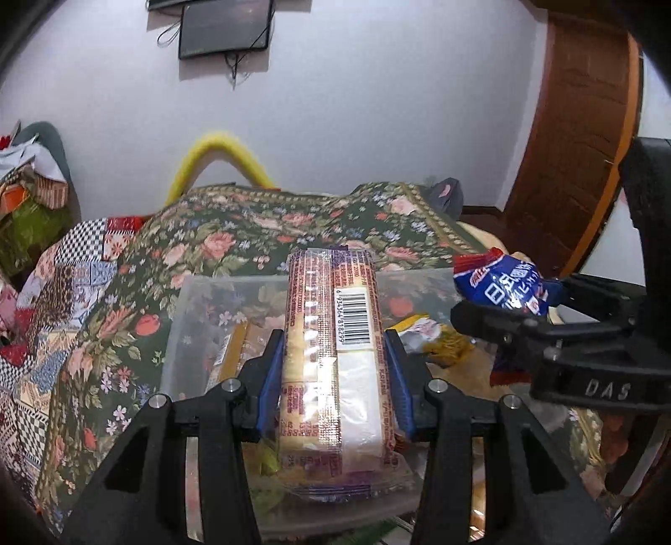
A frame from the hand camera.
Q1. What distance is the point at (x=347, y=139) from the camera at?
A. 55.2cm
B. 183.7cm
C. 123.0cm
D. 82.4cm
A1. C

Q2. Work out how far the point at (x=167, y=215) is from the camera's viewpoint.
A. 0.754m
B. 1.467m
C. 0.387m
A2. C

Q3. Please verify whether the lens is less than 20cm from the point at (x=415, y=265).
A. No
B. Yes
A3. A

